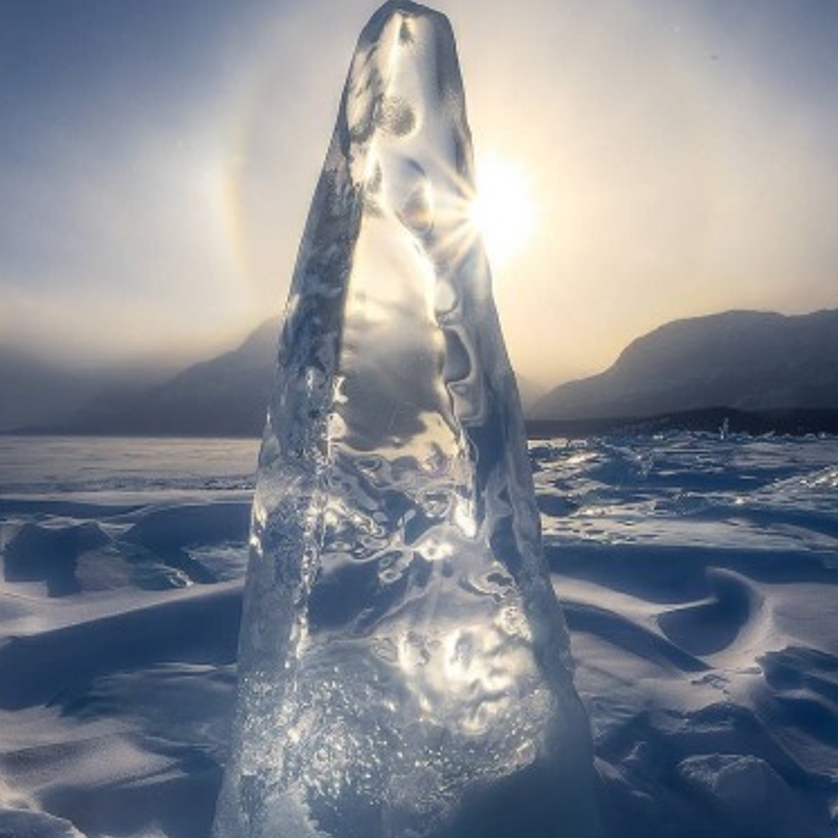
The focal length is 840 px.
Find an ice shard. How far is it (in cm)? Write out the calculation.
Location: (401, 520)
Edge pixels: (394, 1), (401, 836)
Size in the image = sqrt((401 - 394)^2 + (836 - 1)^2) = 835 px
True size ≈ 75.0 cm
Distance from the camera = focal length * true size / size in the image = 840 * 75.0 / 835 = 75.4 cm
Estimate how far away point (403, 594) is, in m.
0.761
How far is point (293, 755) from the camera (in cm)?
72.4
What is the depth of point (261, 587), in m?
0.783
